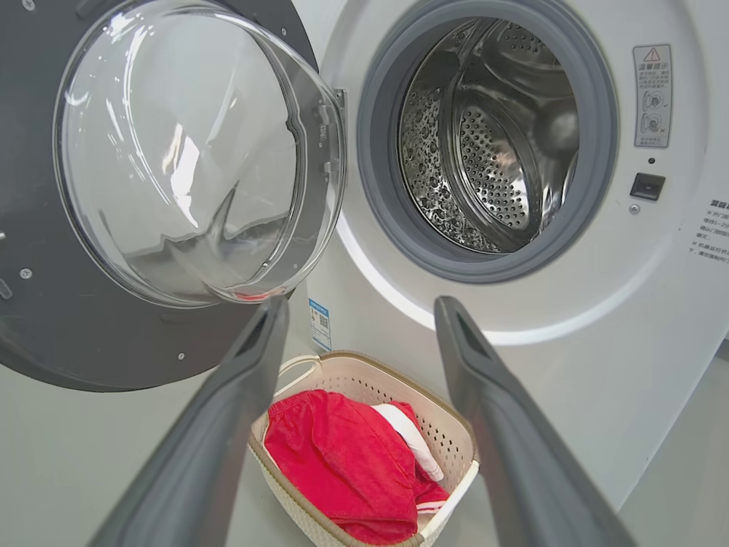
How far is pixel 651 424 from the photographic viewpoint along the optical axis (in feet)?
1.20

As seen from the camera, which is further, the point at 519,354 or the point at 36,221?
the point at 519,354

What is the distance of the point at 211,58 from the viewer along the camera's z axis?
0.966 feet

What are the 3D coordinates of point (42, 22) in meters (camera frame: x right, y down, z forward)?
(-0.197, -0.154, 0.221)

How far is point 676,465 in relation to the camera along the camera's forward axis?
587 millimetres

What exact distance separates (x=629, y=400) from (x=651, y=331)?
0.08m

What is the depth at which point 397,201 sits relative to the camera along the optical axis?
56.4 cm

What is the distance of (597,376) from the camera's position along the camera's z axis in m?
0.39

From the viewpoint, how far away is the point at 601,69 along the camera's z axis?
1.053 feet

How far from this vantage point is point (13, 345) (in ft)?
0.76

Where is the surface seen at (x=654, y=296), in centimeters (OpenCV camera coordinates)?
(25.2, 2.0, 33.1)

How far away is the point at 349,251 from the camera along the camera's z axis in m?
0.60

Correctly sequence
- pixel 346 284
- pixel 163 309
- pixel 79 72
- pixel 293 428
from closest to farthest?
pixel 79 72 < pixel 163 309 < pixel 293 428 < pixel 346 284

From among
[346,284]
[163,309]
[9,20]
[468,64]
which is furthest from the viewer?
[468,64]

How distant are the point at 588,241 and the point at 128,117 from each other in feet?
1.33

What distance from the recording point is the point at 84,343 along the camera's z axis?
272 millimetres

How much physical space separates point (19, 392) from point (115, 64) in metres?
0.75

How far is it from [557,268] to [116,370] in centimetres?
43.1

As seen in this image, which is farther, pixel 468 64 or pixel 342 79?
pixel 468 64

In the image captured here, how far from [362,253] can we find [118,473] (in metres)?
0.52

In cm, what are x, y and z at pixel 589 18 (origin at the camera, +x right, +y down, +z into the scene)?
(18.1, -20.5, 31.6)

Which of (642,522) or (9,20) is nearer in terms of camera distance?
(9,20)

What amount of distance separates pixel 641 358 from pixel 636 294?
65 millimetres
